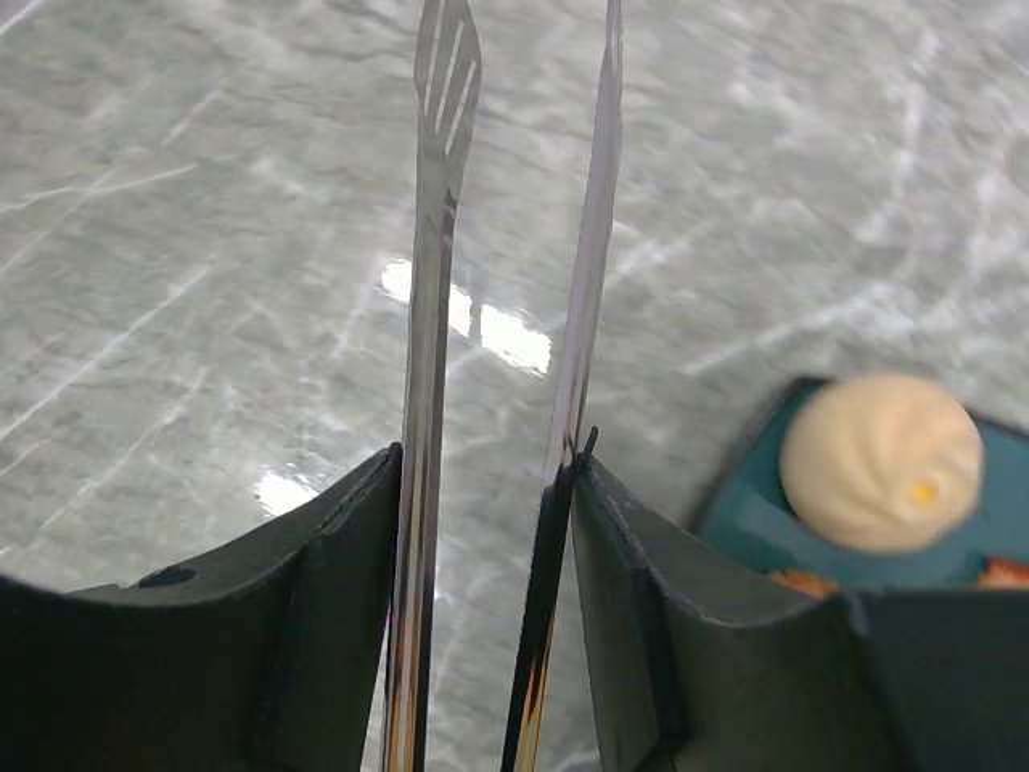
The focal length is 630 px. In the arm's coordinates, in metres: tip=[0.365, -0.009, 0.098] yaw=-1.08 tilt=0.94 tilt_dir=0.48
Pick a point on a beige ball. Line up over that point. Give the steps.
Beige ball: at (880, 459)
Going straight down, the gripper lands at: (495, 452)
Gap right in the picture ≈ 0.114 m
Gap up in the picture ≈ 0.000 m
Picture right, in the arm's axes = (cos(yaw), sin(yaw)) = (cos(-1.08), sin(-1.08)) = (0.471, -0.882)
Picture up, in the arm's axes = (-sin(yaw), cos(yaw)) = (0.882, 0.471)
Move = gap right * picture right + gap up * picture up = 0.114 * (0.471, -0.882) + 0.000 * (0.882, 0.471) = (0.054, -0.101) m
New position = tip + move = (0.365, -0.009) + (0.054, -0.101) = (0.419, -0.110) m
Length of the move = sqrt(0.054^2 + (-0.101)^2) = 0.115 m
Lined up to begin with (within 0.02 m)? 0.115 >= 0.02, so no
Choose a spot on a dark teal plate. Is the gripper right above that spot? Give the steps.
Dark teal plate: at (748, 523)
Going straight down, the gripper lands at: (495, 452)
Gap right in the picture ≈ 0.087 m
Gap up in the picture ≈ -0.022 m
Picture right, in the arm's axes = (cos(yaw), sin(yaw)) = (cos(-1.08), sin(-1.08)) = (0.471, -0.882)
Picture up, in the arm's axes = (-sin(yaw), cos(yaw)) = (0.882, 0.471)
Move = gap right * picture right + gap up * picture up = 0.087 * (0.471, -0.882) + (-0.022) * (0.882, 0.471) = (0.022, -0.087) m
New position = tip + move = (0.365, -0.009) + (0.022, -0.087) = (0.387, -0.096) m
Length of the move = sqrt(0.022^2 + (-0.087)^2) = 0.090 m
Lined up (within 0.02 m)? 0.090 >= 0.02, so no
